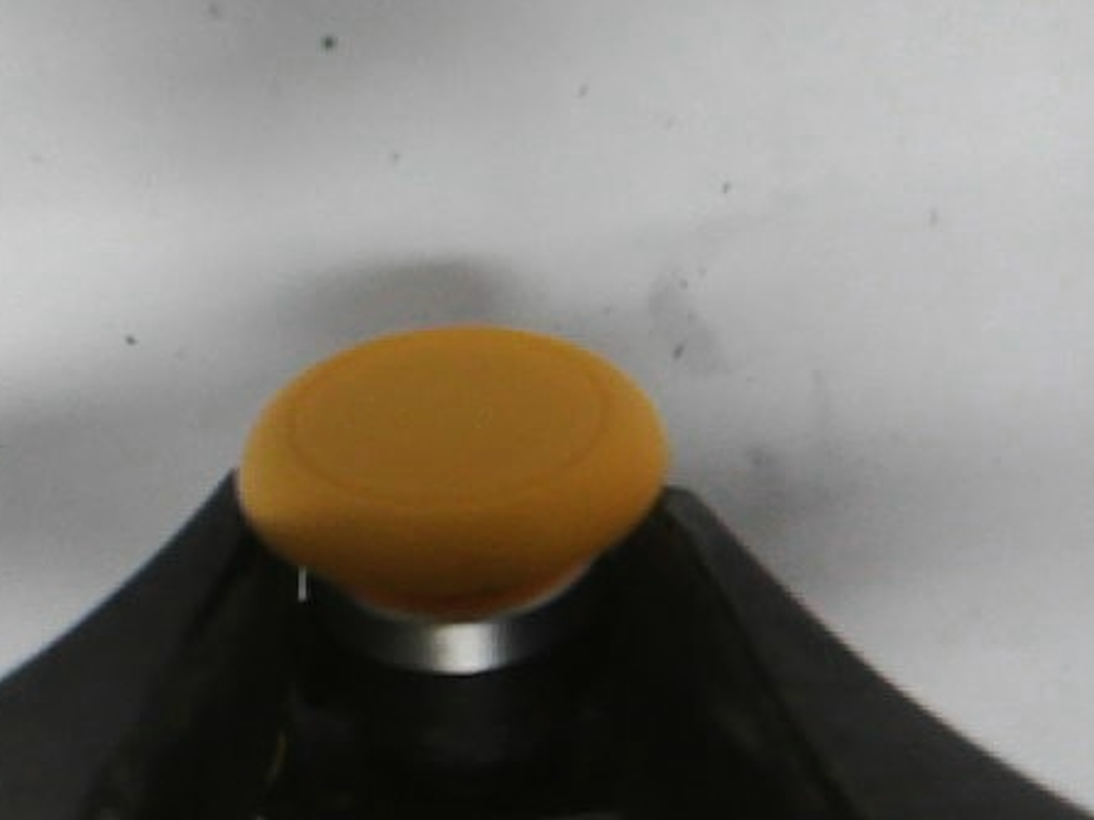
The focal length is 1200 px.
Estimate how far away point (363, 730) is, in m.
0.109
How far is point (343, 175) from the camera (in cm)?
15.3
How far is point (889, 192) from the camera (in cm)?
16.3
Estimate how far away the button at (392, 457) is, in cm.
10.9
